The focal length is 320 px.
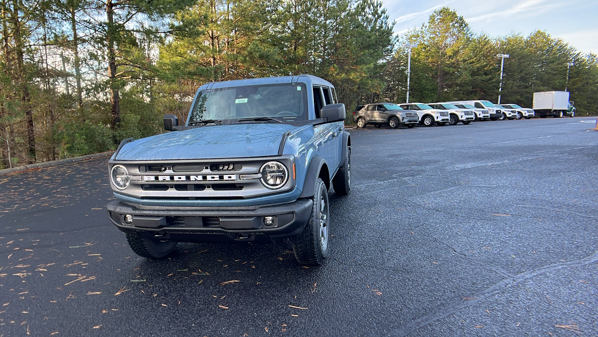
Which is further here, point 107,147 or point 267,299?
point 107,147

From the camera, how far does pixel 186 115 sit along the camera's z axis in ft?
59.9

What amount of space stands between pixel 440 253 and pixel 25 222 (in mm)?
5791

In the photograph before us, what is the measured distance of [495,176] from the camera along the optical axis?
7.00 m

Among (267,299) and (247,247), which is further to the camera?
(247,247)

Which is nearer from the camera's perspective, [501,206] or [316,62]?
[501,206]

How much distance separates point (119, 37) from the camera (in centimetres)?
1255

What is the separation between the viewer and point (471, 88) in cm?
4644

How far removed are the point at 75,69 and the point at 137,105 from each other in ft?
10.6

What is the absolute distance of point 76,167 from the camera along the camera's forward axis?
32.4 ft

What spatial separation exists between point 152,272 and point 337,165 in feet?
9.72

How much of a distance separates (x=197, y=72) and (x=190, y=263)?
1447 cm

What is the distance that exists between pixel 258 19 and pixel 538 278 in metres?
20.0

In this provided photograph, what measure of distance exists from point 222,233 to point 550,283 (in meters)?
2.82

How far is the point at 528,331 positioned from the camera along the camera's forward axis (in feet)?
7.25

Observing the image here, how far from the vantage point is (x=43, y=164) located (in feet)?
33.0

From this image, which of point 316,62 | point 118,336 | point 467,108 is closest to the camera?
point 118,336

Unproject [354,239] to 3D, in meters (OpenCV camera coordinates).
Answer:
(0.66, 0.85, 3.86)

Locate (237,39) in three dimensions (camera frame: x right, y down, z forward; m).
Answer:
(-4.00, -8.31, 20.83)

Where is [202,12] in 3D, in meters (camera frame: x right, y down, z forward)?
(-5.00, -8.03, 16.59)

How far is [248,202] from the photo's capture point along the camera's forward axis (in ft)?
8.41

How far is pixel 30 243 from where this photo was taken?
4.04 m

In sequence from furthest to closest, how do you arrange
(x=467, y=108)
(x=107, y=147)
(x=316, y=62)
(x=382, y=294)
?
(x=467, y=108)
(x=316, y=62)
(x=107, y=147)
(x=382, y=294)
